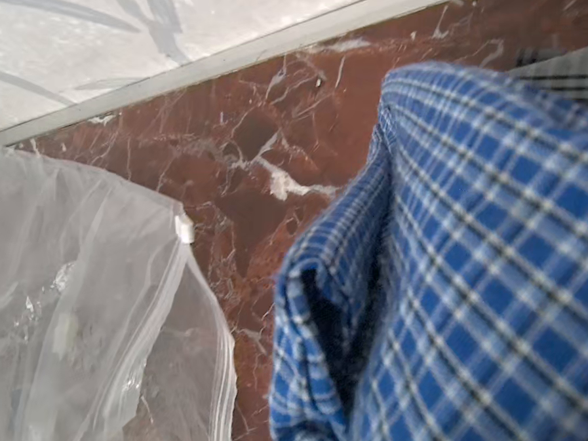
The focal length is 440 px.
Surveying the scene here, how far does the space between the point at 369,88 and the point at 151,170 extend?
0.249 m

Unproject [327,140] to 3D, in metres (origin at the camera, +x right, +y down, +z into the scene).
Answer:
(0.028, -0.057, 0.344)

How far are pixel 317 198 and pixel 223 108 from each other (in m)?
0.133

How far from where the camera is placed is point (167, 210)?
0.442 meters

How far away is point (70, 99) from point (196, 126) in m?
0.249

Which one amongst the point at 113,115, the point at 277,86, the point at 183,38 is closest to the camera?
the point at 277,86

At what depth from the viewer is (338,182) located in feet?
1.098

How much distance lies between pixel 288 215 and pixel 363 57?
128 mm

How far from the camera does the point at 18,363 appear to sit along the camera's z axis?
597 mm

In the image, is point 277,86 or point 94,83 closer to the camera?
point 277,86

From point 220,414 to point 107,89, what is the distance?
0.377 metres

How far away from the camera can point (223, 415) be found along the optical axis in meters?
0.383

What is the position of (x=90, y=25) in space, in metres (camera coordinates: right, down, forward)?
(-0.181, -0.165, 0.434)

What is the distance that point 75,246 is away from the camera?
0.538 metres

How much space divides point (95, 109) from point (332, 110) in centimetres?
32.6

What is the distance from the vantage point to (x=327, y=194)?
1.116 ft

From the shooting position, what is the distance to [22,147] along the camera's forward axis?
642 mm

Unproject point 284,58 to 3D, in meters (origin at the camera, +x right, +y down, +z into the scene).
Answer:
(-0.005, -0.126, 0.377)

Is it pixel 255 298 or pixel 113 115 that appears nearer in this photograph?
pixel 255 298

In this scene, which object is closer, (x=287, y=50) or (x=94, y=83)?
(x=287, y=50)

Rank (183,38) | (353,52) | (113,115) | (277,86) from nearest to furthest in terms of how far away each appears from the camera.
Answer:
(353,52) < (277,86) < (183,38) < (113,115)

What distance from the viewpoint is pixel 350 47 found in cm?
33.9

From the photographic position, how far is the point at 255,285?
1.227ft
